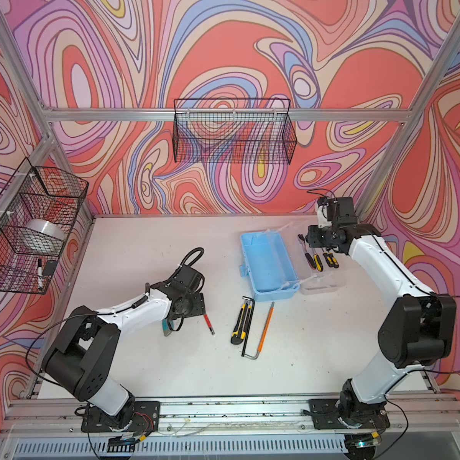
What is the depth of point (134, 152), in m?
1.049
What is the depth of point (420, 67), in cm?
84.1
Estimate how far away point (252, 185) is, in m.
1.177
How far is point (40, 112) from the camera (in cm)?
88.4
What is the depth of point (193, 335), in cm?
89.3
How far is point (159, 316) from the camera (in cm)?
61.9
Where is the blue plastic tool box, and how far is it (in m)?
(270, 274), 1.041 m
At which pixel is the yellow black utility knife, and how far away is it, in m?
(239, 332), 0.888 m
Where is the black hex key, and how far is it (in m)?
(252, 310), 0.948 m
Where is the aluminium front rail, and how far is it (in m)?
(446, 424), 0.753 m
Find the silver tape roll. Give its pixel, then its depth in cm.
(37, 227), 74.9 cm
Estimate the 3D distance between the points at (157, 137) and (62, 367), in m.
0.801
